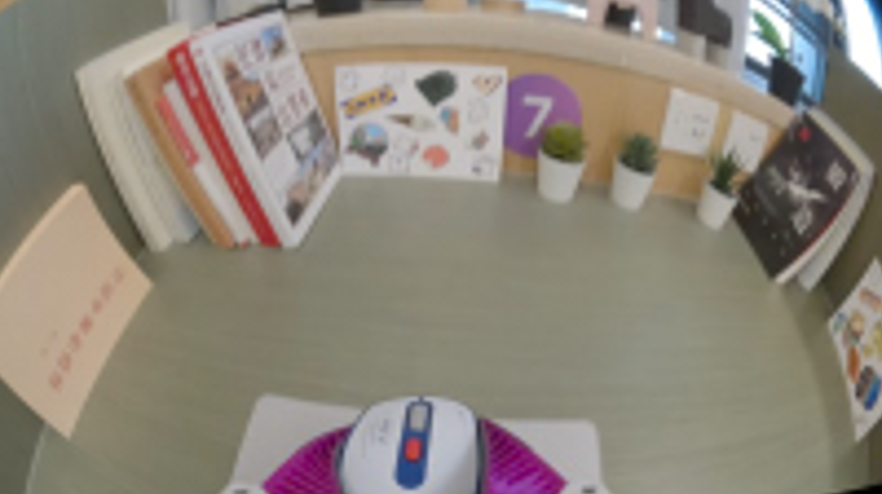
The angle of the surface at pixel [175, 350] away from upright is 90 deg.
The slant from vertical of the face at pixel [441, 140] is 11 deg.
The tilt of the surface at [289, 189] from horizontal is 76 deg.
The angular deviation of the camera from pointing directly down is 49 deg.
